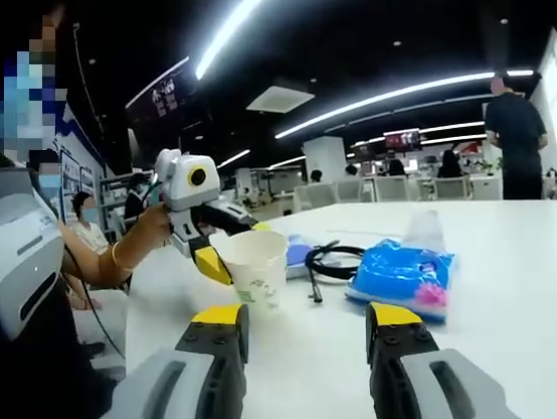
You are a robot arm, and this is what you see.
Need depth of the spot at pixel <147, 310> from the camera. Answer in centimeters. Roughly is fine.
I'd say 27 cm.
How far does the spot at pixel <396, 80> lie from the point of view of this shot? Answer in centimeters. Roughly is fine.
312 cm or so.
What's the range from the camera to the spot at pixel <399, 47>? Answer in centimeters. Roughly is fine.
Approximately 219 cm.
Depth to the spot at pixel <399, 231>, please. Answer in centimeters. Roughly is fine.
Its depth is about 50 cm.
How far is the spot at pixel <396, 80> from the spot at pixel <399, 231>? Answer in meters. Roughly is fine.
Looks like 4.16 m.
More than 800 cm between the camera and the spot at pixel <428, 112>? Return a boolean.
false
